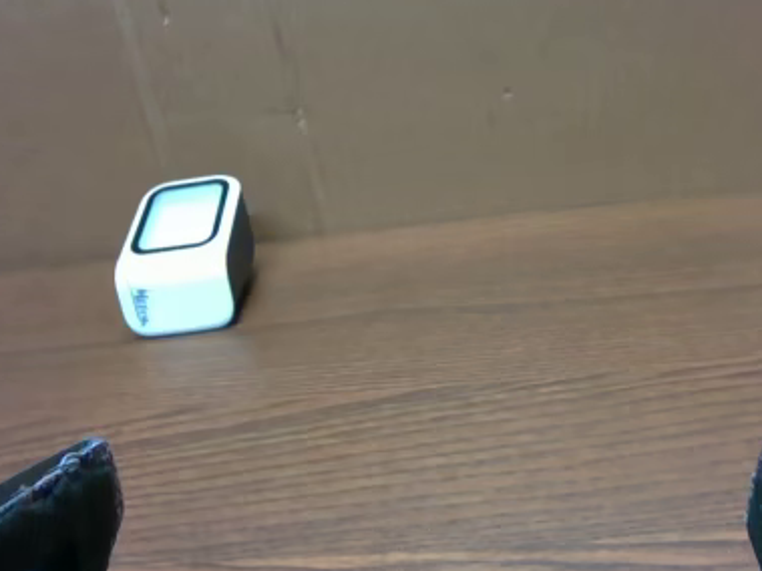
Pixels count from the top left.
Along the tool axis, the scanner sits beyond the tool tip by 0.38 metres.
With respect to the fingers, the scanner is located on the left.
